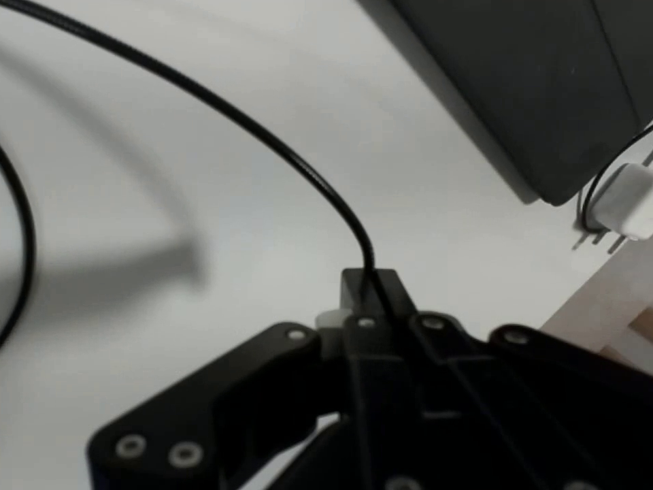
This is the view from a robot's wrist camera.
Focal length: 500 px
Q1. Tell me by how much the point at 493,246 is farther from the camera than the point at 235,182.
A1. It's 13 cm deeper.

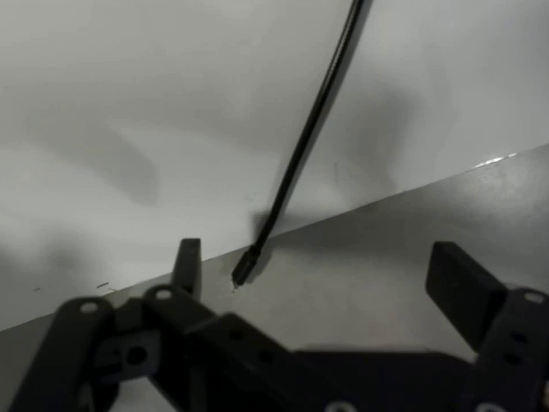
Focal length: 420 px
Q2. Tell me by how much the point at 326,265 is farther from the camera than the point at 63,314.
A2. It's 10 cm deeper.

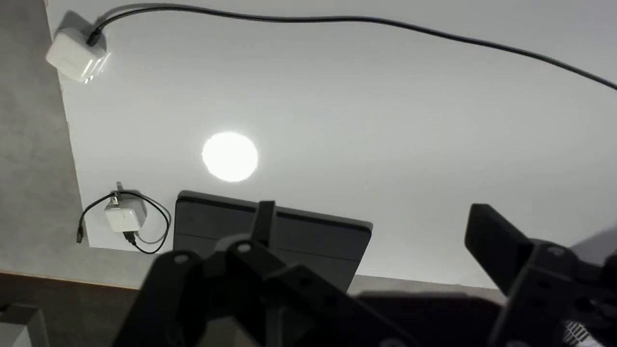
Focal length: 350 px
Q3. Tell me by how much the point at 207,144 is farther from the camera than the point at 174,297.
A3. It's 39 cm deeper.

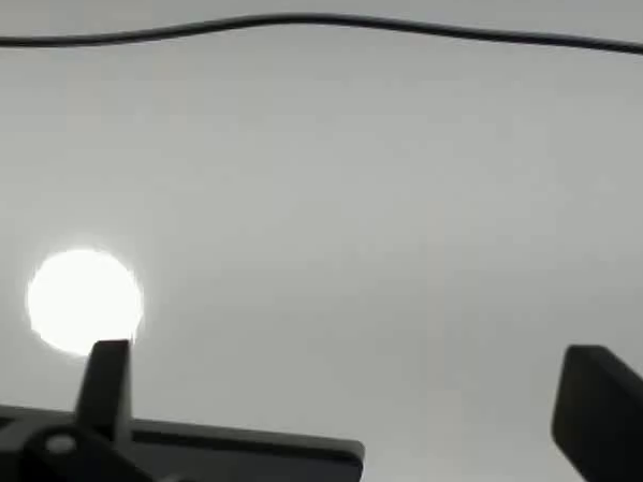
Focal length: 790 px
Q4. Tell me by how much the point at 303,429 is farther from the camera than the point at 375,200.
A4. It's 7 cm deeper.

